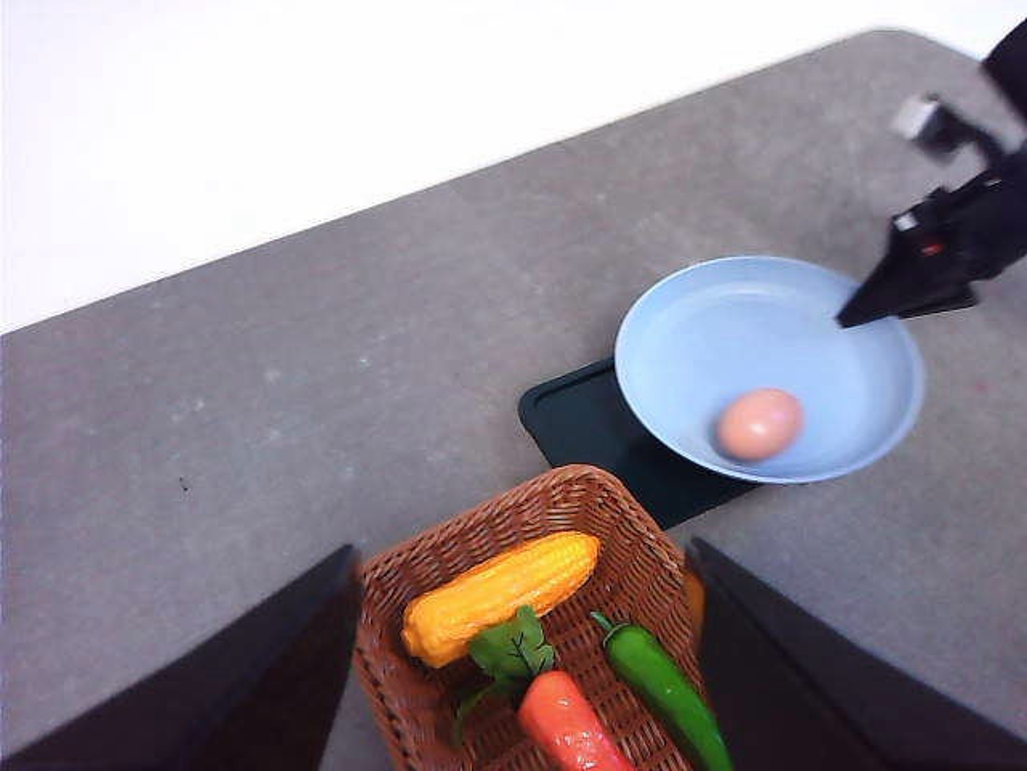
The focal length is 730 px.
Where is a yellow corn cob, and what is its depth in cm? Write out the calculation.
Location: (539, 571)
Opposite edges: (404, 644), (599, 544)
Size in pixels = √((599 - 404)² + (644 - 544)²) = 219 px
Actual size ≈ 13.8 cm
Depth = focal length · actual size / size in pixels = 730 · 13.8 / 219 = 46.0 cm
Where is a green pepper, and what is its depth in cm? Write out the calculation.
Location: (636, 654)
Opposite edges: (645, 704), (683, 672)
Size in pixels = √((683 - 645)² + (704 - 672)²) = 50 px
Actual size ≈ 3.0 cm
Depth = focal length · actual size / size in pixels = 730 · 3.0 / 50 = 43.8 cm
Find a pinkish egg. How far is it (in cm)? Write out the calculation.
Location: (761, 421)
Opposite edges: (718, 424), (801, 424)
Size in pixels = 801 - 718 = 83 px
Actual size ≈ 5.7 cm
Depth = focal length · actual size / size in pixels = 730 · 5.7 / 83 = 50.1 cm
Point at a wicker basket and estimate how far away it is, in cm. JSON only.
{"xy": [636, 585], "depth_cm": 47.4}
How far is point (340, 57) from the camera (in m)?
0.717
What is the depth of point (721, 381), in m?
0.567
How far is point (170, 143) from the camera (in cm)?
69.0
